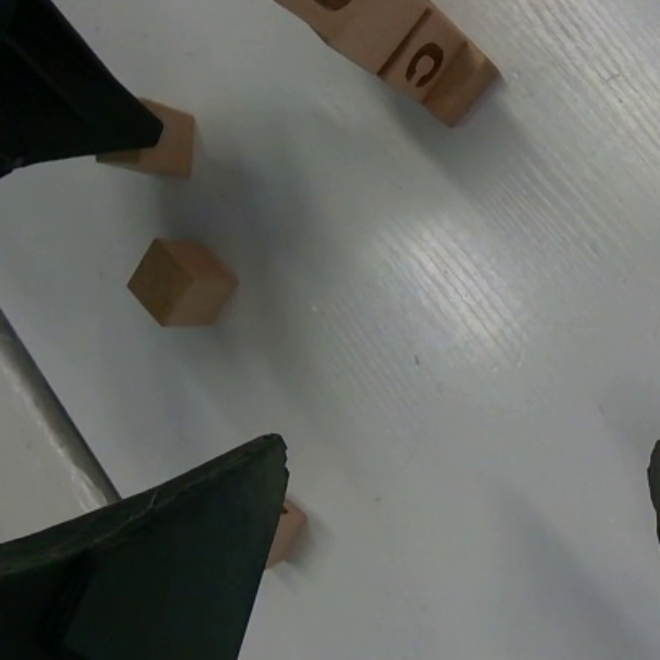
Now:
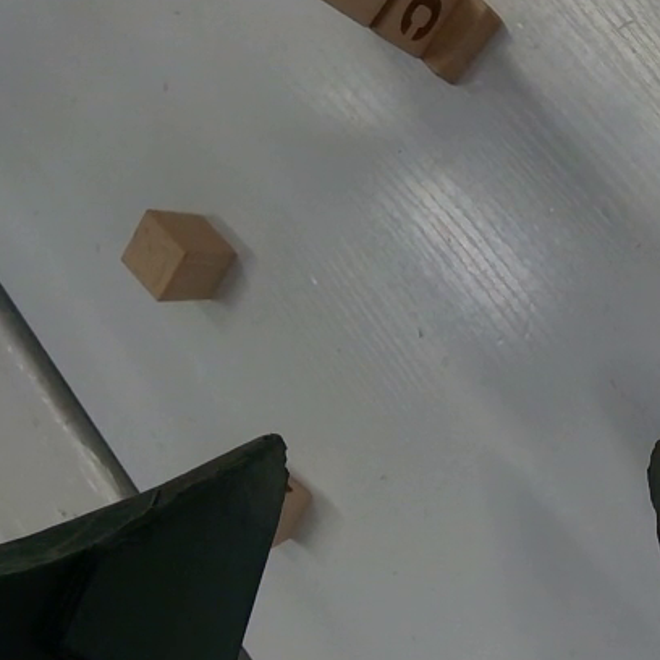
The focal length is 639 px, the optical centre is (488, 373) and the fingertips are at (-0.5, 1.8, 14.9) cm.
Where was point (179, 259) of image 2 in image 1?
[183, 286]
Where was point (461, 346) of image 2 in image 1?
[456, 373]
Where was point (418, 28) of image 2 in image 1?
[421, 76]
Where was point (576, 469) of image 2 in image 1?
[568, 489]
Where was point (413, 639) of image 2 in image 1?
out of view
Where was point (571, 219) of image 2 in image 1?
[562, 254]
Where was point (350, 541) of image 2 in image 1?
[343, 562]
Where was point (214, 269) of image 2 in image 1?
[217, 295]
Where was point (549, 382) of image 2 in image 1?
[540, 407]
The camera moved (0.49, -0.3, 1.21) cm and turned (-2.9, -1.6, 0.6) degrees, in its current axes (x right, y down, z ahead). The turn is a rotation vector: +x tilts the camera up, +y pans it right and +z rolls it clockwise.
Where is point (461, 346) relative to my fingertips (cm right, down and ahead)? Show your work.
Match in image 1: (456, 373)
Lens distortion: small
Without the rotation = (456, 373) rotated by (2.9, 1.6, -0.6) degrees = (474, 341)
Disparity in x = 474 - 461 = 13 px
Pixels from centre = 474 - 488 = -14 px
Depth = (focal length * move right - pixels from centre * move ahead) / disparity = (639 * 0.49 - (-14) * 1.21) / 13 = (313.11 - (-16.94)) / 13 = 330.05 / 13 = 25.4 cm
Right of the camera = (x - centre x) * depth / focal length = (461 - 488) * 25.4 / 639 = -1.1 cm
Down from the camera = (y - centre y) * depth / focal length = (346 - 373) * 25.4 / 639 = -1.1 cm
Offset = (right, down, depth) - fingertips = (-1.1, -1.1, 25.4) - (-0.5, 1.8, 14.9) = (-0.6, -2.9, 10.5) cm
Between the fingers? no
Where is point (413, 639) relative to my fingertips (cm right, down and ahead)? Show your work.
Match in image 1: out of view, so can't triangulate
Depth by eye: about 29.2 cm
Right of the camera: about -3.5 cm
Down from the camera: about 12.3 cm
Offset = (right, down, depth) - fingertips = (-3.5, 12.3, 29.2) - (-0.5, 1.8, 14.9) = (-3.0, 10.5, 14.3) cm
Between the fingers? no
